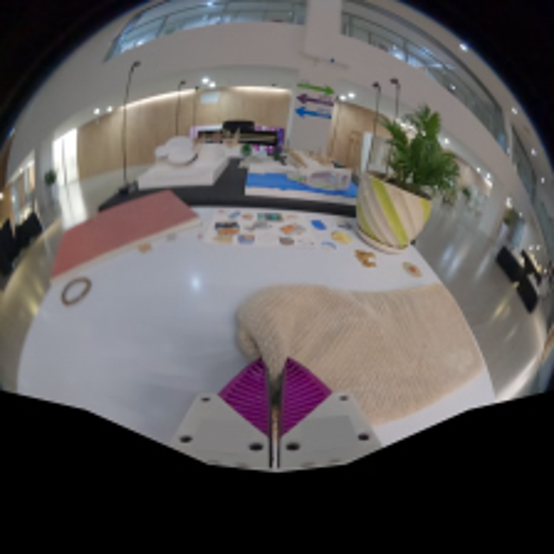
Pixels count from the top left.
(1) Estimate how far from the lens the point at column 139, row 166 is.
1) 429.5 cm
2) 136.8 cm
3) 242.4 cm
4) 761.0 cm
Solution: 1)
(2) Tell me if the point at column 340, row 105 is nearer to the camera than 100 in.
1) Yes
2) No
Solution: 2)
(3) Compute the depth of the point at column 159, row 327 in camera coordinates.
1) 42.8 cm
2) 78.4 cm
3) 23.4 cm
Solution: 3)
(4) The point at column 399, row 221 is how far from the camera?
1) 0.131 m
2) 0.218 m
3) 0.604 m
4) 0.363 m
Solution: 4)
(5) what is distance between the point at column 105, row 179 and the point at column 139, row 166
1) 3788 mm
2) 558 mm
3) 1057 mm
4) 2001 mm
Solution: 3)
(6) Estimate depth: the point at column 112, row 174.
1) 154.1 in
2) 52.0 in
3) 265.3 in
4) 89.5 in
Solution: 1)
